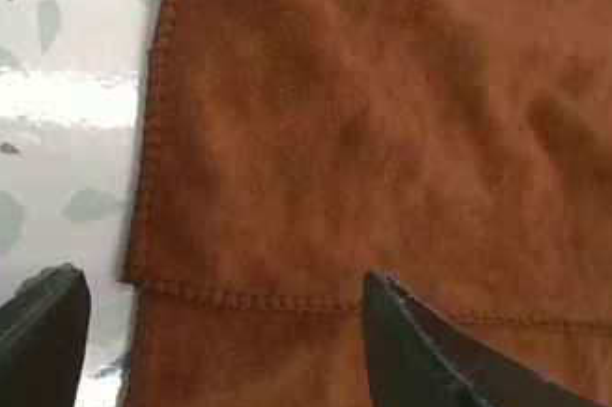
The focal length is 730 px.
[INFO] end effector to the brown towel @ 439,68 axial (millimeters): 122
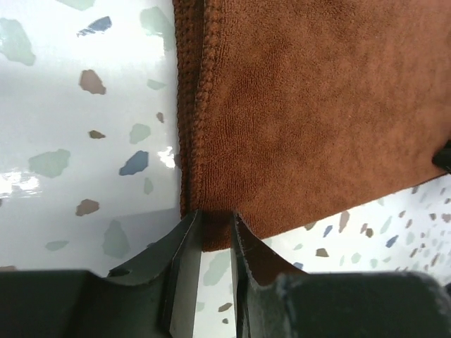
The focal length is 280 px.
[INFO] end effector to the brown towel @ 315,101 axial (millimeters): 55
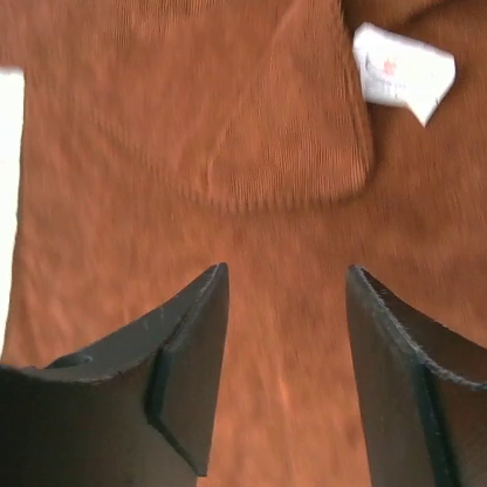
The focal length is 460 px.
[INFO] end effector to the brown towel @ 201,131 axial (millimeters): 86
